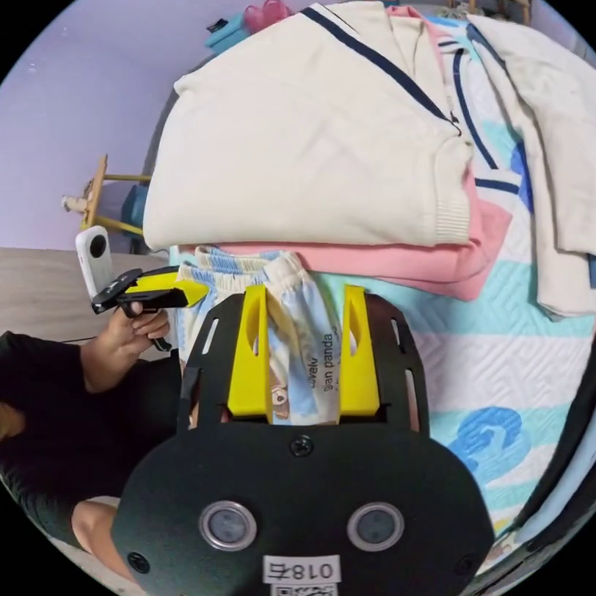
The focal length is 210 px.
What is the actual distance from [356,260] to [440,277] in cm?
4.8

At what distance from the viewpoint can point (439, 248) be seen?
9.5 centimetres

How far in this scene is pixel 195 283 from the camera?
6.40 inches

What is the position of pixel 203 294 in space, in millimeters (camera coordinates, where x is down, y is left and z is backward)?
(-2, 78, -162)

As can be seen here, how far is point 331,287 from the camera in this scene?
0.399 ft

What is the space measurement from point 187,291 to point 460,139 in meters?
0.227

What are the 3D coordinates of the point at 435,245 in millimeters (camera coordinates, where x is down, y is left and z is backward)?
(-28, -75, -96)

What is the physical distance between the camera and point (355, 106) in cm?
9.9

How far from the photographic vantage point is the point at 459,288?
0.092 metres

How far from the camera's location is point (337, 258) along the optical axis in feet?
0.386

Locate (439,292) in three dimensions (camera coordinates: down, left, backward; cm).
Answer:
(-0.2, -7.6, -9.7)

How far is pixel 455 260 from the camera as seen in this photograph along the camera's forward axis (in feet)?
0.298

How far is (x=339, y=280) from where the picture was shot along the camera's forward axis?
0.395ft

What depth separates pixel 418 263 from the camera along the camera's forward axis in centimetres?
10.0
